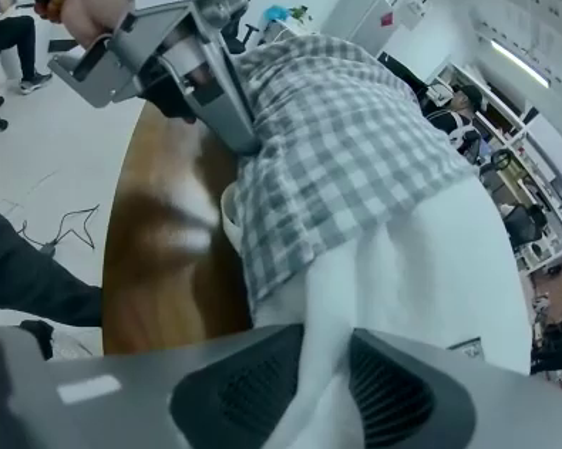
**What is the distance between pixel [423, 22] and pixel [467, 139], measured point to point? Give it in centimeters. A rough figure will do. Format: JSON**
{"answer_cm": 213}

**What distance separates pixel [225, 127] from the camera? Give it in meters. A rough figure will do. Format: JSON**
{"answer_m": 0.16}

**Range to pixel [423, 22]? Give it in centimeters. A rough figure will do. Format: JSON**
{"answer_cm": 164}

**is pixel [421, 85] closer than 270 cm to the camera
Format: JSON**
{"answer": true}

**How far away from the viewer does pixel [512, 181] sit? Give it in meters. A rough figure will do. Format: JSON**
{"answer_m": 1.87}

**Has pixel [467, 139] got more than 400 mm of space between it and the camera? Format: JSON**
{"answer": true}

